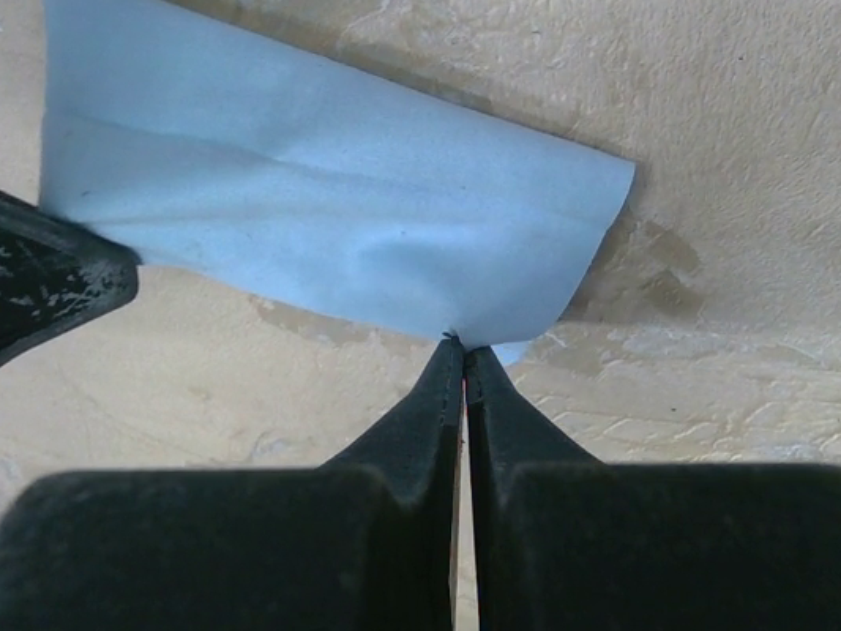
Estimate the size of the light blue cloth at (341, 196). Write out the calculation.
Actual size ≈ 12.7 cm
Edges: (47, 95), (580, 279)
Size in the image = √((580 - 47)² + (279 - 95)²) = 564 px
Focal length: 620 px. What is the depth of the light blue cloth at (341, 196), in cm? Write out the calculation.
Distance from the camera = focal length · actual size / size in the image = 620 · 12.7 / 564 = 14.0 cm
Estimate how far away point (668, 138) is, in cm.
12.3
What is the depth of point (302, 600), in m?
0.030
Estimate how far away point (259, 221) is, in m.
0.141
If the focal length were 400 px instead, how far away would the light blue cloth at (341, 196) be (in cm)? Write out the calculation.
Distance from the camera = focal length · actual size / size in the image = 400 · 12.7 / 564 = 9.0 cm
